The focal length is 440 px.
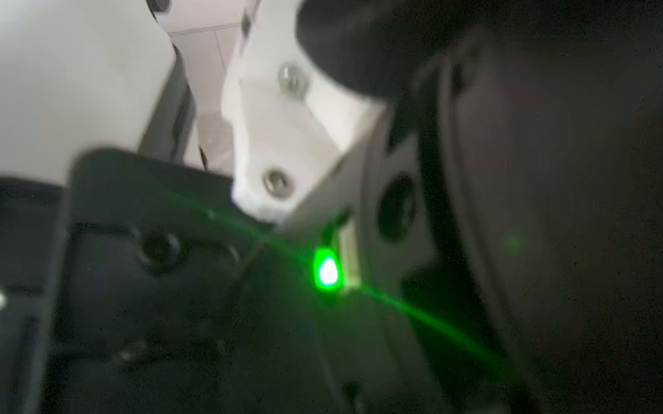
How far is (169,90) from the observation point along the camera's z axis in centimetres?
29.9

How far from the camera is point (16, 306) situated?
0.291ft

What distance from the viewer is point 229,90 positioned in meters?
0.099

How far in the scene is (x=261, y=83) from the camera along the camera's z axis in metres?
0.098
